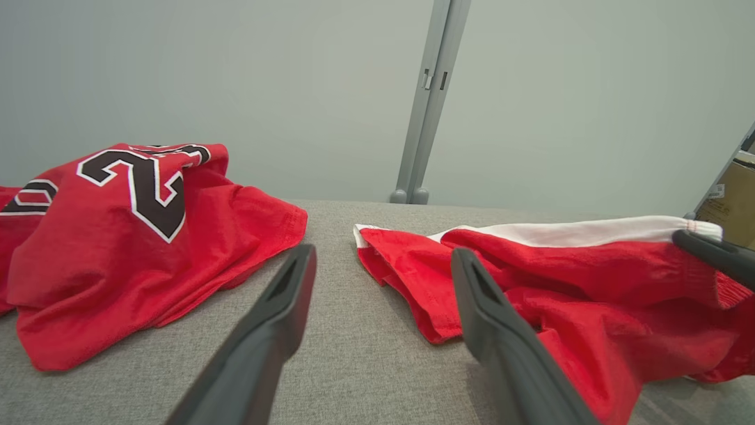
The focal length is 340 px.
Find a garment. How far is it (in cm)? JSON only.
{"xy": [99, 248], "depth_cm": 18.0}
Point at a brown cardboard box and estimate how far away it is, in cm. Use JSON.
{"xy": [749, 189], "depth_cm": 84.8}
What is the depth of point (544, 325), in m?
0.221
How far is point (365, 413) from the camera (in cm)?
18.6
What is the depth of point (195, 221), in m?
0.239
